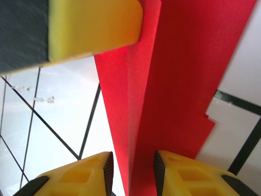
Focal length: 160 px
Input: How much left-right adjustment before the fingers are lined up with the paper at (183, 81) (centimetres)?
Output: right by 2.6 cm
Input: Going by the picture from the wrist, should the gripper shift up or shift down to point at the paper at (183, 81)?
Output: up
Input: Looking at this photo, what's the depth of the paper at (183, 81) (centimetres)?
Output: 8.4 cm
